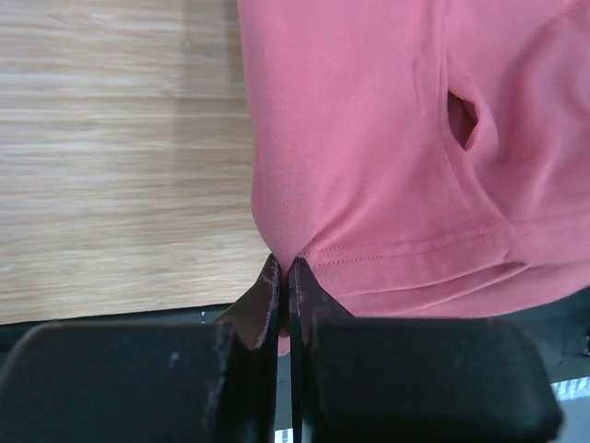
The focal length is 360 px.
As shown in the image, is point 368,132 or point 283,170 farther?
point 368,132

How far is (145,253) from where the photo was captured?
218mm

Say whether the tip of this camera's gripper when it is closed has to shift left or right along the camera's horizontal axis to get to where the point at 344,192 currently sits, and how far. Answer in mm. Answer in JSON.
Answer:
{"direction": "right", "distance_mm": 32}

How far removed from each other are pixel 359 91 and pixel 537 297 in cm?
21.5

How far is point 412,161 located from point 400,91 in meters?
0.046

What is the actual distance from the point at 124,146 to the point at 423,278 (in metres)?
0.201

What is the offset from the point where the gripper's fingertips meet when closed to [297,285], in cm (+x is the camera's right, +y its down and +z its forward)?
(0.4, 0.1, -3.7)

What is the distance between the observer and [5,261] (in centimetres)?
20.2

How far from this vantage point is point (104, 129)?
196mm

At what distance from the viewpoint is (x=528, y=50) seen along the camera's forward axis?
241 mm

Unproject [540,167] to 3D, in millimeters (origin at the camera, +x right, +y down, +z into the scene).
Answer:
(179, -41, 263)

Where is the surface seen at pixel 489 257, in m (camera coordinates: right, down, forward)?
(0.137, 0.024, 0.256)

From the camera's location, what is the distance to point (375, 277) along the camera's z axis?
22.9 centimetres

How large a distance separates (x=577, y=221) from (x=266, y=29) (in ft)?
0.891

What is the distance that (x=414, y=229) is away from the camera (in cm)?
24.5

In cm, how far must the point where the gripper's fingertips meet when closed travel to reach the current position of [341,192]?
7.9

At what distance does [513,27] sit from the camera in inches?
9.20

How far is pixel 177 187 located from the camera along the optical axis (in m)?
0.212

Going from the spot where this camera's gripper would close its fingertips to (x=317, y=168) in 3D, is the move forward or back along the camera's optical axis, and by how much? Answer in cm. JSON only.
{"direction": "forward", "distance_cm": 5.1}

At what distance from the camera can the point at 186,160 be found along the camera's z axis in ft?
0.685

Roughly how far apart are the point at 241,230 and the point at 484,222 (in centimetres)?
17.3

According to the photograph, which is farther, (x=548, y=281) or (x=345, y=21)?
(x=548, y=281)

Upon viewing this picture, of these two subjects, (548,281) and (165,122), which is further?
(548,281)

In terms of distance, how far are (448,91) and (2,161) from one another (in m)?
0.269

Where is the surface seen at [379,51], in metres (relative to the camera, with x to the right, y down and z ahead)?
(0.050, -0.102, 0.214)
